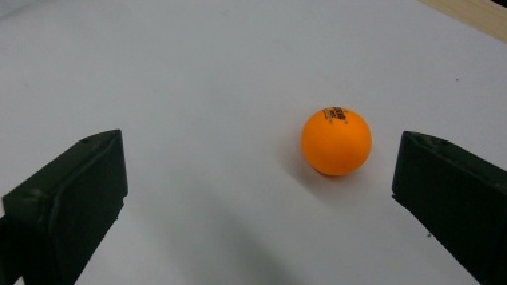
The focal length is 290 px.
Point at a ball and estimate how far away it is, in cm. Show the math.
Pixel: (336, 141)
Endpoints: (300, 141), (371, 141)
Apparent size = 371 - 300 = 71 px
Real size: about 3.8 cm
Depth = focal length * real size / apparent size = 290 * 3.8 / 71 = 15.5 cm
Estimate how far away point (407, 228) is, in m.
0.17
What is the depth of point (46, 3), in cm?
24.9
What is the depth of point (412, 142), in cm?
8.2
